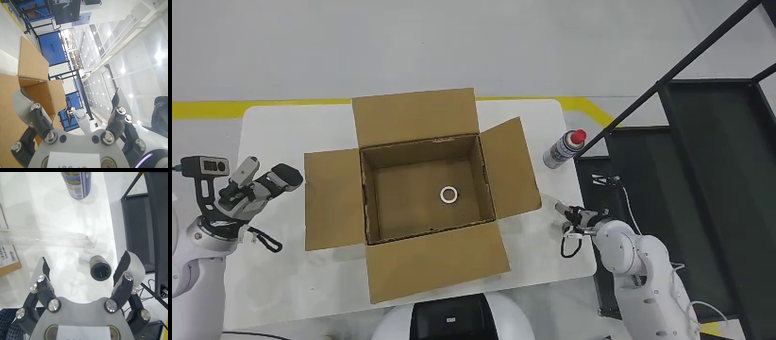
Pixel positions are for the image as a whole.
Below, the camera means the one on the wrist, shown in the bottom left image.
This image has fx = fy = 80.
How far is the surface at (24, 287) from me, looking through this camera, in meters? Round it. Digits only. 0.29
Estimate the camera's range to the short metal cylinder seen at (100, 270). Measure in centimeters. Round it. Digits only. 19
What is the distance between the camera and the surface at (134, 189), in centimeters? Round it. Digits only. 70
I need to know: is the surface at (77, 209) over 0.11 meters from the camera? Yes
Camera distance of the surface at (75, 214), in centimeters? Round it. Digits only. 22
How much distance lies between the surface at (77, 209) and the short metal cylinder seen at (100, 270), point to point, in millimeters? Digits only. 187
